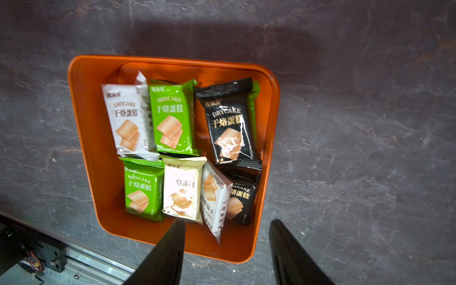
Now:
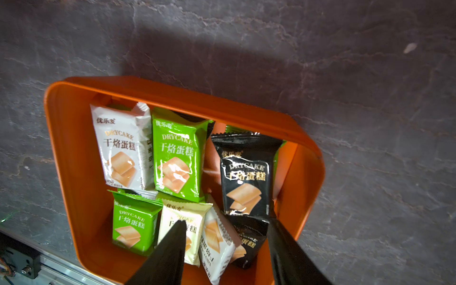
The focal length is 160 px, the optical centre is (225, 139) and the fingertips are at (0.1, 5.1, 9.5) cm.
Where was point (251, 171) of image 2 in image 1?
[231, 116]
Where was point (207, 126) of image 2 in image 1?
[192, 87]
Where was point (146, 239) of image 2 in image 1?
[153, 201]
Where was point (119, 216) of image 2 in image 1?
[130, 181]
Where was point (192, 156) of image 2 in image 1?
[182, 111]
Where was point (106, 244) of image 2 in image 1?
[120, 211]
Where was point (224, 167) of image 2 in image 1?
[208, 116]
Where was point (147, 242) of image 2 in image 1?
[155, 205]
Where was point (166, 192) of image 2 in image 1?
[166, 151]
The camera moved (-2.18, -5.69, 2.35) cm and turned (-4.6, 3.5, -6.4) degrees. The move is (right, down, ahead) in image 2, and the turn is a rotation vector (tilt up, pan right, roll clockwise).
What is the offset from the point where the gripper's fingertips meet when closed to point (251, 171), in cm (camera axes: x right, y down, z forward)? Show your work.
Match in image 1: (231, 116)
Lens distortion: small
Corrected for the turn = (231, 116) rotated by (4.6, -3.5, 6.4) degrees = (225, 103)
Shift in y = 103 − 171 = -68 px
Pixels from centre = 103 − 139 = -36 px
Depth = (focal length × move down − pixels from centre × move ahead) / shift = (160 × (-5.69) − (-36) × 2.35) / (-68) = (-910.4 − (-84.6)) / (-68) = -825.8 / (-68) = 12.1 cm
Right of the camera ≈ 2.0 cm
Down from the camera ≈ 2.2 cm
Offset = (right, down, depth) − fingertips = (2.0, 2.2, 12.1) − (0.1, 5.1, 9.5) = (1.9, -2.9, 2.6) cm
Would closing now pinch that exact spot? no
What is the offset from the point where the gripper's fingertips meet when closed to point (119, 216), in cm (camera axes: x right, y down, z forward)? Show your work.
Match in image 1: (130, 181)
Lens distortion: small
Corrected for the turn = (130, 181) rotated by (4.6, -3.5, 6.4) degrees = (114, 157)
Shift in y = 157 − 216 = -59 px
Pixels from centre = 157 − 139 = 18 px
Depth = (focal length × move down − pixels from centre × move ahead) / shift = (160 × (-5.69) − 18 × 2.35) / (-59) = (-910.4 − 42.3) / (-59) = -952.7 / (-59) = 16.1 cm
Right of the camera ≈ -10.6 cm
Down from the camera ≈ 7.1 cm
Offset = (right, down, depth) − fingertips = (-10.6, 7.1, 16.1) − (0.1, 5.1, 9.5) = (-10.7, 2.0, 6.6) cm
Would closing now pinch that exact spot? no
